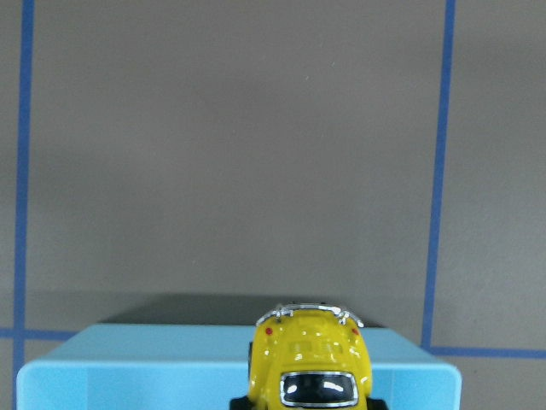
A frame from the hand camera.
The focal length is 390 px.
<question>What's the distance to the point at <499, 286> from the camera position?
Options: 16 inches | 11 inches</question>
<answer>16 inches</answer>
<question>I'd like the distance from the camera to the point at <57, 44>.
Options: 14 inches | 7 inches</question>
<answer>14 inches</answer>
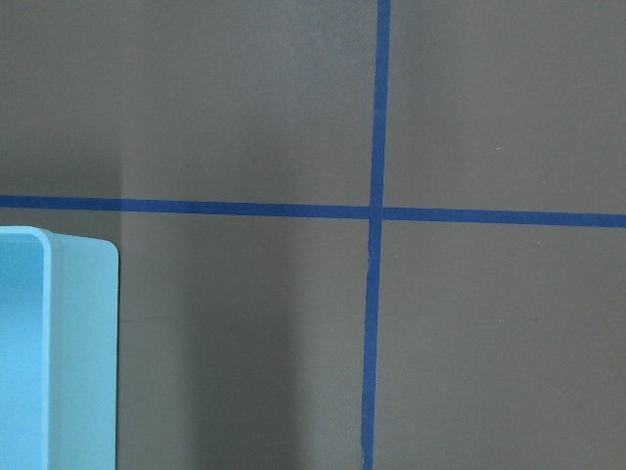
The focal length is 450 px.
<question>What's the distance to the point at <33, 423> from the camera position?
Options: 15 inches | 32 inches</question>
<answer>15 inches</answer>
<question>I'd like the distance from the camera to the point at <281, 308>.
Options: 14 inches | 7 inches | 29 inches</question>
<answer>14 inches</answer>
